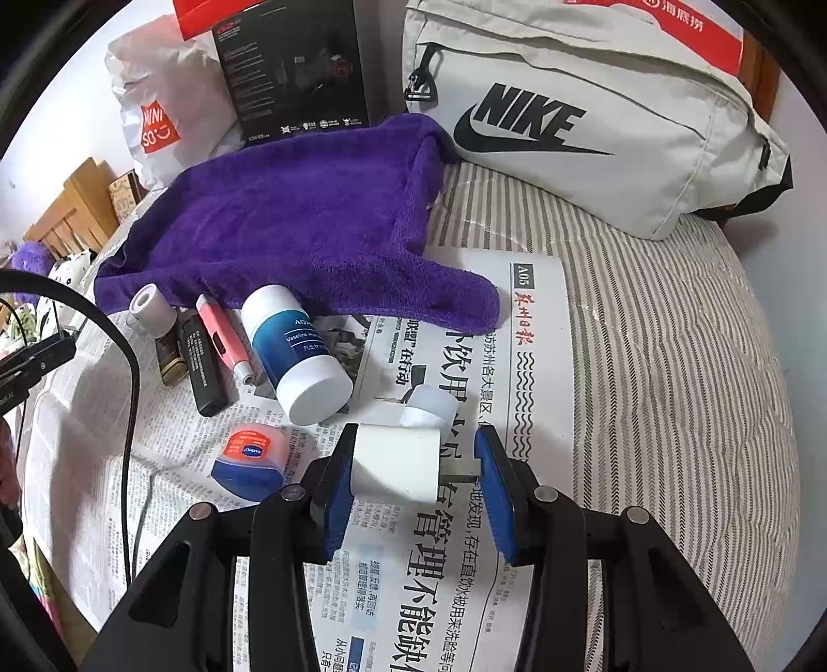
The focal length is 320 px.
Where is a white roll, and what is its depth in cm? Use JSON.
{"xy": [394, 460], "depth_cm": 9.7}
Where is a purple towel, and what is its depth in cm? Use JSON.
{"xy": [323, 215], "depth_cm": 23.8}
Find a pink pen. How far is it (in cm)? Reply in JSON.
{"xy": [225, 339], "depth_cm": 16.7}
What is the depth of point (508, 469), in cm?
8.7
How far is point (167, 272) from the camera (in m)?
0.175
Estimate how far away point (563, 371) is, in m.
0.156
